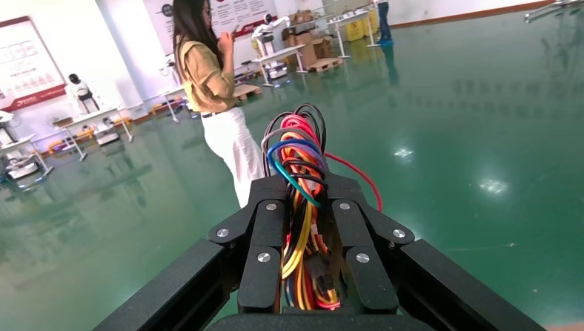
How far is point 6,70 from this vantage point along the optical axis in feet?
15.113

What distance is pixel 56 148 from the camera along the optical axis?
5109mm

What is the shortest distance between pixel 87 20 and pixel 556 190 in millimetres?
6074

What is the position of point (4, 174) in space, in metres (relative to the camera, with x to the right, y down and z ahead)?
(-4.186, 0.125, 4.546)

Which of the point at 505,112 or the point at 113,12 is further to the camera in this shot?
the point at 113,12

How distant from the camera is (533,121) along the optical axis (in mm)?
2560

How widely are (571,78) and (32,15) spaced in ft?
21.828

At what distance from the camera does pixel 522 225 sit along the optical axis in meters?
1.737

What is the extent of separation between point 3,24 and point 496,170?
6.211 meters

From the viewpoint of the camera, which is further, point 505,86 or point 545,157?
point 505,86

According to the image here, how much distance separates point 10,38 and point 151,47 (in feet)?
6.269

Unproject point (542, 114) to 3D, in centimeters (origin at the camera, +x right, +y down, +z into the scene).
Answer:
(200.6, -40.8, 261.2)

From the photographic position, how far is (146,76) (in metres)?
5.591

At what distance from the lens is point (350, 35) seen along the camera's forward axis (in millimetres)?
6801

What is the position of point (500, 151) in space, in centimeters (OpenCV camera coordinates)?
(150.1, -9.8, 234.1)

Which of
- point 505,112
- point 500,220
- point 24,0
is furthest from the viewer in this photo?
point 24,0

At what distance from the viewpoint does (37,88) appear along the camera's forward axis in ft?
15.941

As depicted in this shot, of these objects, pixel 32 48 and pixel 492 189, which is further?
pixel 32 48

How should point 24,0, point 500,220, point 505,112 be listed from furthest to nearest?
point 24,0, point 505,112, point 500,220

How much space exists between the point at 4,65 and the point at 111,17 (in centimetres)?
166.6

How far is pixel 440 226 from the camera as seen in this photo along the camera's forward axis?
1.872m

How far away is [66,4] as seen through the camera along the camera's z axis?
184.12 inches

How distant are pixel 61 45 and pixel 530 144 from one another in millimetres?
6047
